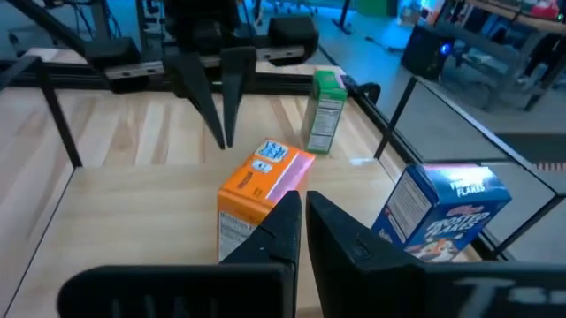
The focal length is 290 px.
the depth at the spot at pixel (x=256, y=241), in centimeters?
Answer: 6.9 centimeters
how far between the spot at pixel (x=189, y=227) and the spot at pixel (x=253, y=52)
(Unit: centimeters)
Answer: 18.4 centimeters
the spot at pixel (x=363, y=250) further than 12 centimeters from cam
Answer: Nope
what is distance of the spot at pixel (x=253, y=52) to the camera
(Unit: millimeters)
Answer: 233 millimeters
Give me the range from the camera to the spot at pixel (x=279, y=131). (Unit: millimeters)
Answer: 536 millimeters
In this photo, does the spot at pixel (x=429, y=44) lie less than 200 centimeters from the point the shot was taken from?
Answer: Nope
